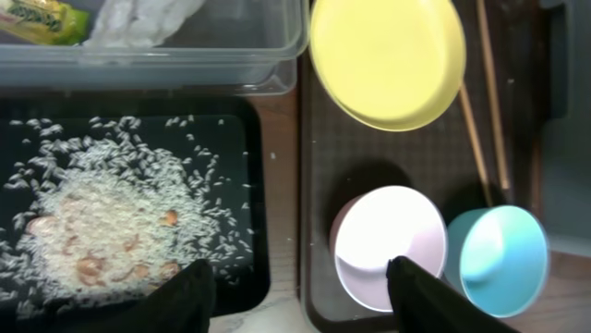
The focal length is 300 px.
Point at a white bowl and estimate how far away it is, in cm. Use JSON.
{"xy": [389, 226], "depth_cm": 32.8}
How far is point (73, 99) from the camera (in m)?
0.25
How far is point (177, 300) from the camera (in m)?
0.08
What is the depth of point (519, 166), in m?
0.39
